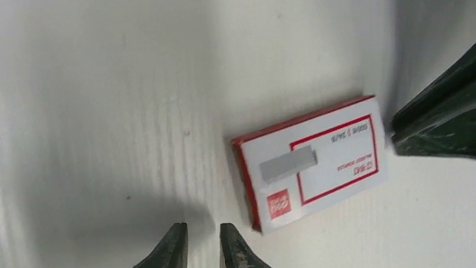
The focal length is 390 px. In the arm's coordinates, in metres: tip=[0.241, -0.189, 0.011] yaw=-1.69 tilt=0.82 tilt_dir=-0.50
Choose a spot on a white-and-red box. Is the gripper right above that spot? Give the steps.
White-and-red box: at (311, 159)
Where the gripper would land: (196, 227)
Error right in the picture ≈ 0.046 m
Error up in the picture ≈ 0.027 m
Picture right, in the arm's axes = (cos(yaw), sin(yaw)) = (cos(-1.69), sin(-1.69)) = (-0.119, -0.993)
Picture up, in the arm's axes = (-sin(yaw), cos(yaw)) = (0.993, -0.119)
Move = error right × picture right + error up × picture up = 0.046 × (-0.119, -0.993) + 0.027 × (0.993, -0.119) = (0.021, -0.049) m
Goal = tip + move = (0.241, -0.189) + (0.021, -0.049) = (0.262, -0.238) m
Length of the move = √(0.021² + (-0.049)²) = 0.053 m
Lined up (within 0.02 m)? 0.053 ≥ 0.02, so no
